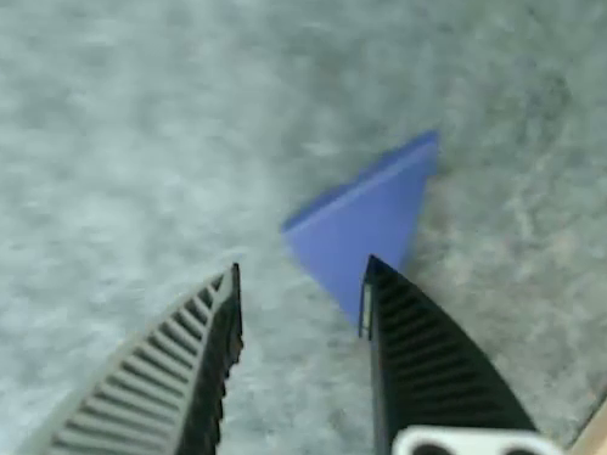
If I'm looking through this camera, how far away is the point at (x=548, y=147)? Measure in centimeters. about 14.6 cm
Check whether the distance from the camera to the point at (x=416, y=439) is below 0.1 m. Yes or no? yes
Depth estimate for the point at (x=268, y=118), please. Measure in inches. about 5.4 in
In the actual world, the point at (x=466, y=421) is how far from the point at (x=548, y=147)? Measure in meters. about 0.091 m
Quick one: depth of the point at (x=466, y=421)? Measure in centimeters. about 8.2 cm
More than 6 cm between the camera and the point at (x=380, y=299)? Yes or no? yes
